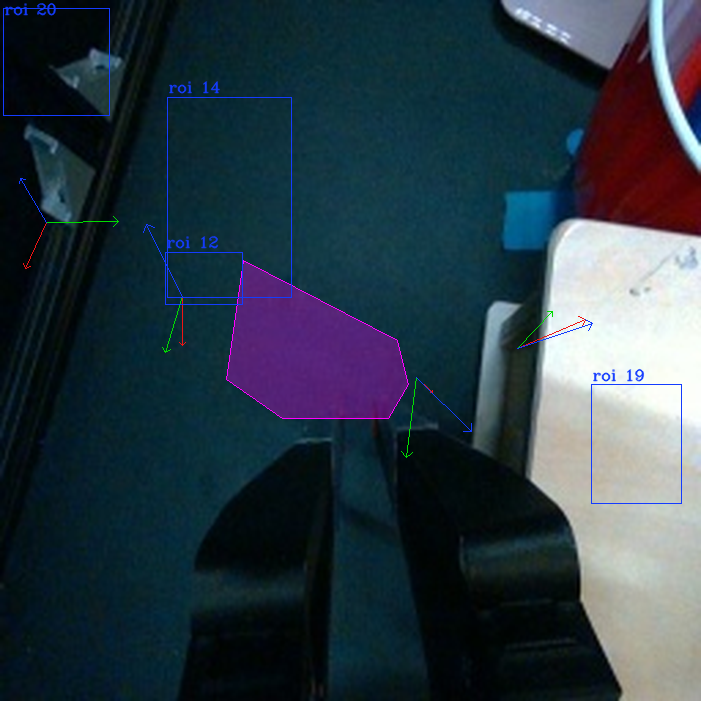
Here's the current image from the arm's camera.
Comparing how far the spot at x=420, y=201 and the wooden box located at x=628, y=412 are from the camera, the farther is the spot at x=420, y=201.
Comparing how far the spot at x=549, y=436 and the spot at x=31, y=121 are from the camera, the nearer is the spot at x=549, y=436.
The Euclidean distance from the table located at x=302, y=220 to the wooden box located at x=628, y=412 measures 17.9 centimetres.
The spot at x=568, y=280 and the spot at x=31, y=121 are 26.3 centimetres apart.
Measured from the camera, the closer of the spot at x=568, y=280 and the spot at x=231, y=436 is the spot at x=568, y=280.
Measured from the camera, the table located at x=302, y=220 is 24.8 centimetres away.
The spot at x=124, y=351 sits 25.5 centimetres from the camera.
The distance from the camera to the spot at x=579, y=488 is 12.6 centimetres.
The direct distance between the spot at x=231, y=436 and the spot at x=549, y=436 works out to 17.4 centimetres.
